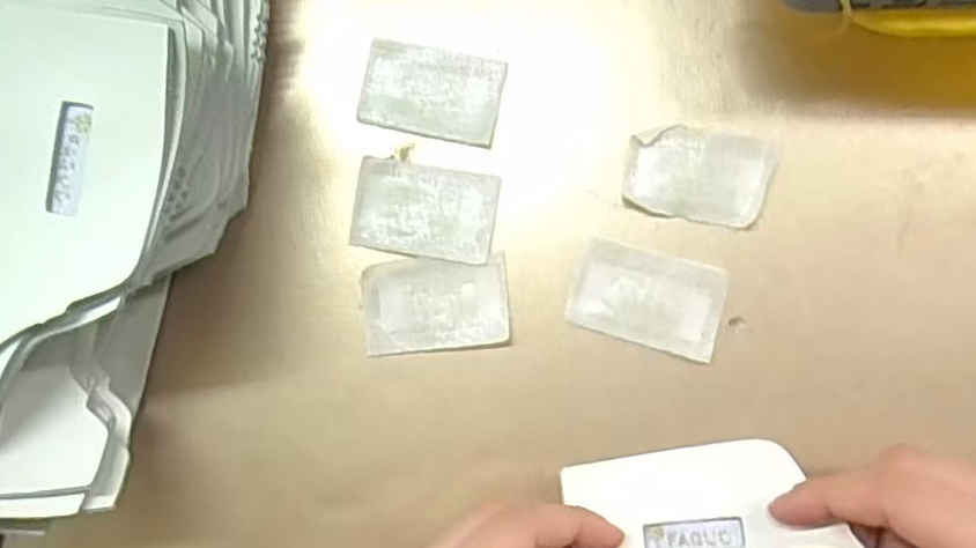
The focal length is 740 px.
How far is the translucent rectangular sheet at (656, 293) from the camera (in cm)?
27.3
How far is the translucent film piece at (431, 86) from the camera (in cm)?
28.7
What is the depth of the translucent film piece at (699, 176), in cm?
27.5
